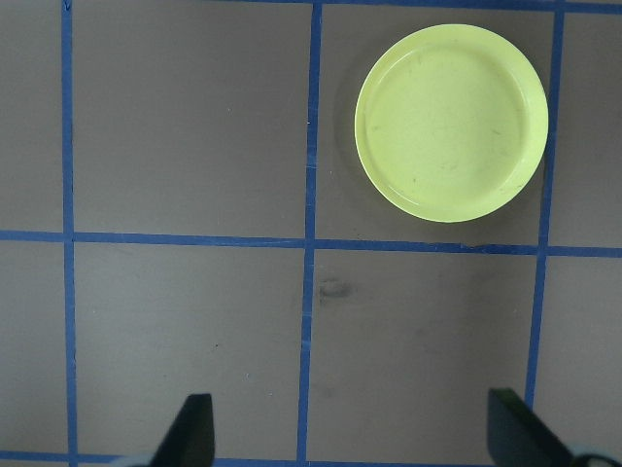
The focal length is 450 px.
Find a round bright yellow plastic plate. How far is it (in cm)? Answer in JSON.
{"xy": [452, 117], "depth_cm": 43.8}
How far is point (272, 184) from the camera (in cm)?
44.8
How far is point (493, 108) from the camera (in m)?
0.437
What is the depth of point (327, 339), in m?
0.465
